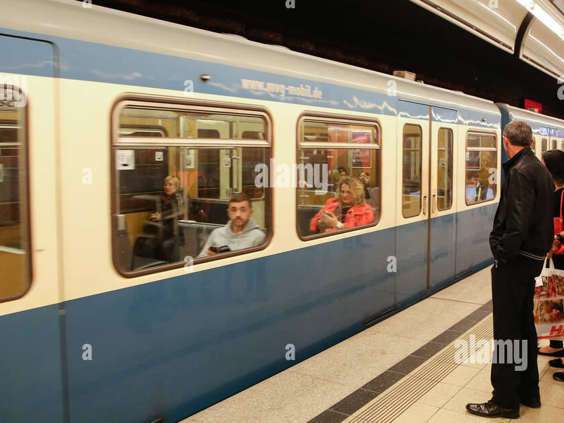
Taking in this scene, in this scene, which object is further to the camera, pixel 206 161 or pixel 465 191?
pixel 465 191

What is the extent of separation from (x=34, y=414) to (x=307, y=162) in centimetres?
253

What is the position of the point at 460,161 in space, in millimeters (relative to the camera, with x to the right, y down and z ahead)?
(2268, -635, 6983)

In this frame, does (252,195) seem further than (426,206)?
No

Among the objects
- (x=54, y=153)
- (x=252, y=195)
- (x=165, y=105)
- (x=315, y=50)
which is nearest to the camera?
(x=54, y=153)

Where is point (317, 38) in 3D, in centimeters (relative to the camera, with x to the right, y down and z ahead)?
(53, -262, 835)

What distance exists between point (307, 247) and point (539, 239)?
1.66 metres

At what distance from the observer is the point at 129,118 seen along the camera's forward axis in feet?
9.74

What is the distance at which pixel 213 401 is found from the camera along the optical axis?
3.59 m

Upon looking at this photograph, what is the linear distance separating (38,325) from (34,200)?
1.92 feet

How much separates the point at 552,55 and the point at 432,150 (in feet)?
25.3

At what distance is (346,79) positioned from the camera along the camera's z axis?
473 cm

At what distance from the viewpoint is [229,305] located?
3617mm

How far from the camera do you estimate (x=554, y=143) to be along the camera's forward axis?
1054cm

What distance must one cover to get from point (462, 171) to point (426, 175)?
1.11 meters

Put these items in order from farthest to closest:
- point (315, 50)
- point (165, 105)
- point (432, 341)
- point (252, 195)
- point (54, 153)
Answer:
point (315, 50), point (432, 341), point (252, 195), point (165, 105), point (54, 153)

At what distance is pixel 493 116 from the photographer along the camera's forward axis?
26.4 feet

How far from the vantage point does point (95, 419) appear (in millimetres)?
2874

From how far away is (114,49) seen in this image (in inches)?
114

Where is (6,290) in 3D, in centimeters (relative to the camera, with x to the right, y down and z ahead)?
(-124, 36, 252)

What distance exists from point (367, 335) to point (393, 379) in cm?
92

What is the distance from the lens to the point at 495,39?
30.6 ft
